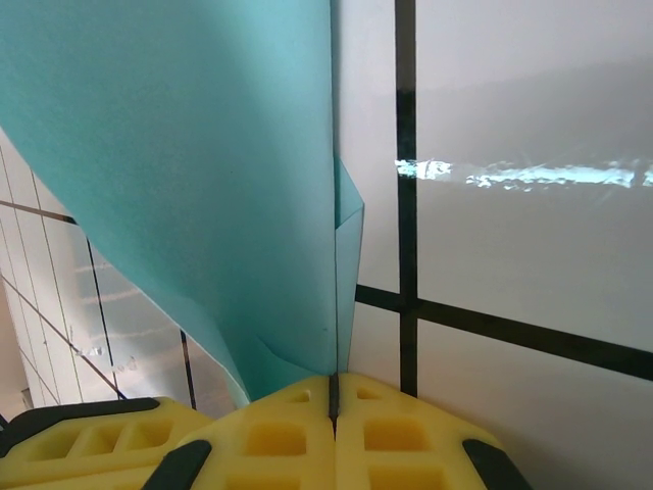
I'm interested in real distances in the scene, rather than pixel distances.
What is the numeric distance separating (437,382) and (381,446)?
0.016m

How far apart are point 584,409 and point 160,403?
10.7 cm

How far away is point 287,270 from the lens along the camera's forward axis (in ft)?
0.313

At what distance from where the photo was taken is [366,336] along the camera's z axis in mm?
86

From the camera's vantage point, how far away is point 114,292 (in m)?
0.200

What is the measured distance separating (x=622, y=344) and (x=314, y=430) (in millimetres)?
47

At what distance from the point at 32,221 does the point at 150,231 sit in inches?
10.76

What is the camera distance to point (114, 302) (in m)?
0.204

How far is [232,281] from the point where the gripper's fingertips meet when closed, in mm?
39

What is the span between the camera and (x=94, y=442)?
0.105 m

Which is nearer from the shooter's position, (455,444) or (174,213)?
(455,444)

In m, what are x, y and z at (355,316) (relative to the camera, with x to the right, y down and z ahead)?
(0.006, 0.015, 0.087)

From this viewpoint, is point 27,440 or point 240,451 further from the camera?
point 27,440

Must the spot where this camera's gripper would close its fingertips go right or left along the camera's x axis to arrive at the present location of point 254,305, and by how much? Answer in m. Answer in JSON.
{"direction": "left", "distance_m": 0.021}

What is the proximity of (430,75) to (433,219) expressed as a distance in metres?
0.024

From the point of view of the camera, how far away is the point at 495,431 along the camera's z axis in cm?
6.9

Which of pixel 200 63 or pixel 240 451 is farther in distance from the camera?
pixel 200 63

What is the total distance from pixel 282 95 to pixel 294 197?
21 mm

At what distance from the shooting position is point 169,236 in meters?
0.105

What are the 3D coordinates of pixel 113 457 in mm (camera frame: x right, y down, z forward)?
(-52, 51, 97)

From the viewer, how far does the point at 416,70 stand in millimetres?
66

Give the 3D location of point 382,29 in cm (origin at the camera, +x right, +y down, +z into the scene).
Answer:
(1.0, -3.8, 6.8)

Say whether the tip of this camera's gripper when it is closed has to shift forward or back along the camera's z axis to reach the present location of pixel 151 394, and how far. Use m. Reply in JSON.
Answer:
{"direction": "forward", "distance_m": 0.101}

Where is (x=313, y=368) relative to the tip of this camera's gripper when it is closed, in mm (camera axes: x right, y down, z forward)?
(-5, -5, 6)

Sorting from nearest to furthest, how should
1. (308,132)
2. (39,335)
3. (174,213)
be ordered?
(308,132), (174,213), (39,335)

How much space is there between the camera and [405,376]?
3.18 inches

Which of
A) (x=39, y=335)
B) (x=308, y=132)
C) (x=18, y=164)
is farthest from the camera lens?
(x=39, y=335)
